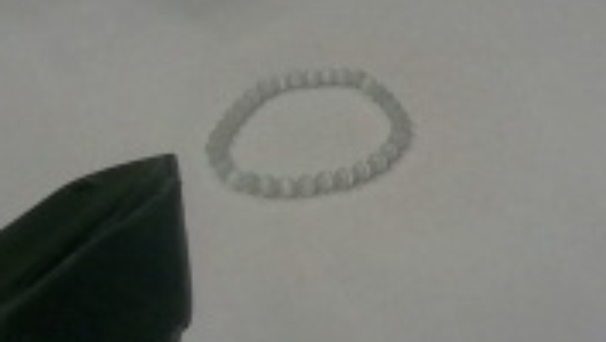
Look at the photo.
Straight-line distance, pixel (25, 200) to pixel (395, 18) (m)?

0.144

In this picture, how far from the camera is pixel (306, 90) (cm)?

26.7

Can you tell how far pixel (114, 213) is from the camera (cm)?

8.0

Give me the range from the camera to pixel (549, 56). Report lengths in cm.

25.8

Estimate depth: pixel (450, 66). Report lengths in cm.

26.3

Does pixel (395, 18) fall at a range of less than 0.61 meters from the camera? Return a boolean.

true

